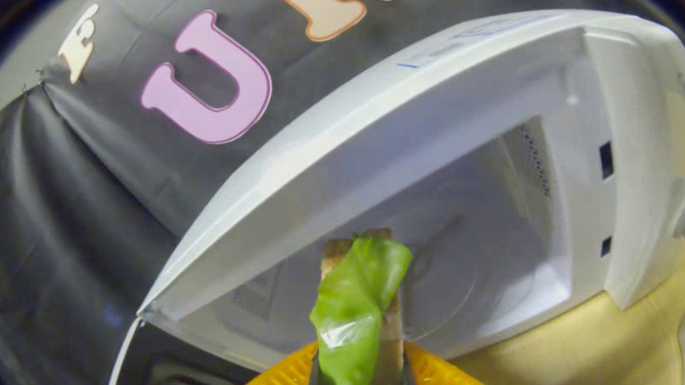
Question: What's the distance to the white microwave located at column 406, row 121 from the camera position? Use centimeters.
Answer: Approximately 8.3 cm.

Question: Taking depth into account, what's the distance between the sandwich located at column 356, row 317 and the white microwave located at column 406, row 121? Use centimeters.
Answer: That's roughly 8.5 cm.

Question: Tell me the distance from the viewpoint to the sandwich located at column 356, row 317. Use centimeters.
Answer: Approximately 9.8 cm.

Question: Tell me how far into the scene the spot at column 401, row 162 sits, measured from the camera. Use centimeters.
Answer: Depth: 9.1 cm.

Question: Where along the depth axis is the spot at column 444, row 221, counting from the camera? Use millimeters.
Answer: Looks like 305 mm.

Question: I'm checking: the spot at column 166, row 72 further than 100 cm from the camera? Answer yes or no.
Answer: No

